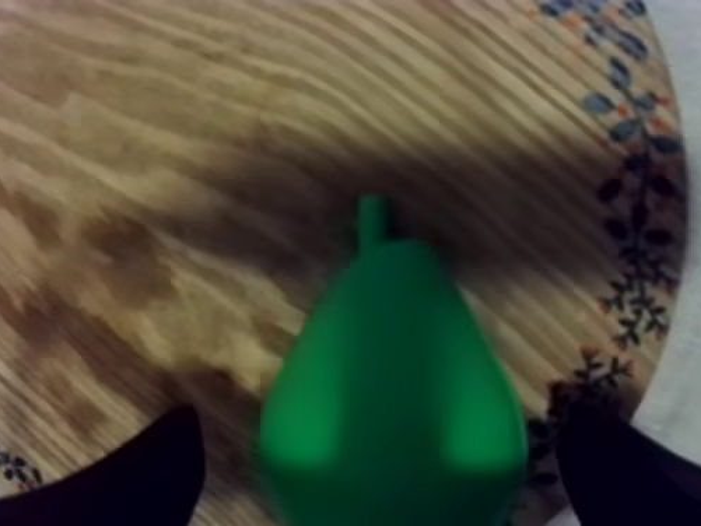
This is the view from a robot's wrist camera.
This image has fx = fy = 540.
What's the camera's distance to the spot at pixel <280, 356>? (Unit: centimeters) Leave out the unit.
17.4
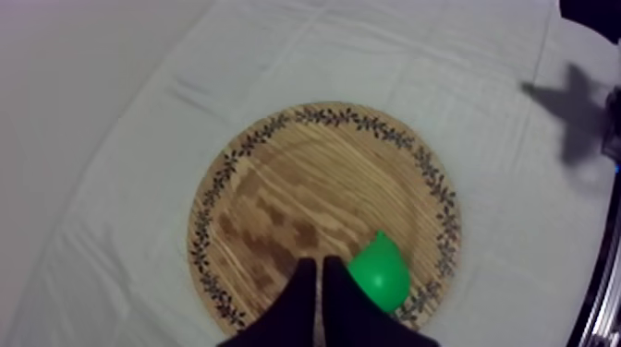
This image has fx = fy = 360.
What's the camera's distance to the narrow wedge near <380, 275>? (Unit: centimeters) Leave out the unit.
33.4
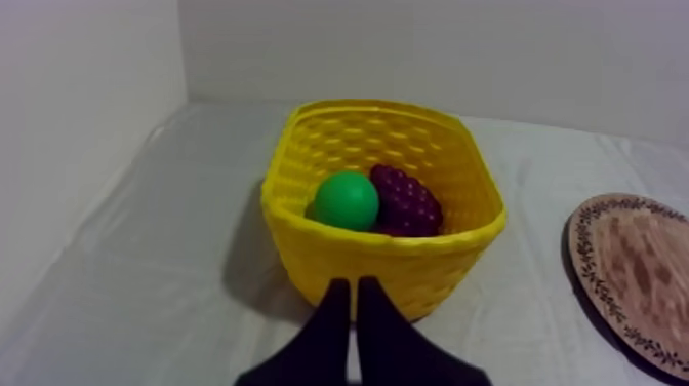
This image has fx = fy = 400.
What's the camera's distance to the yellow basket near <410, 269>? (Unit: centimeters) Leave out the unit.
25.6
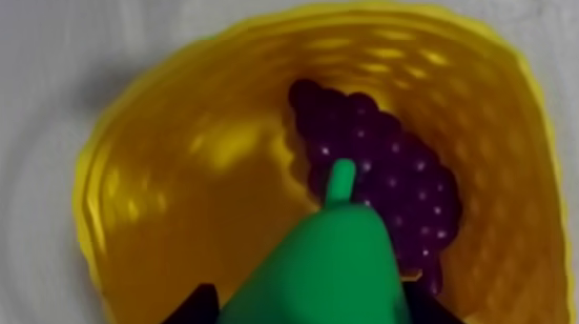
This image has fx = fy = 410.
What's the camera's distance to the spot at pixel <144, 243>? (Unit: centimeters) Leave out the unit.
18.6
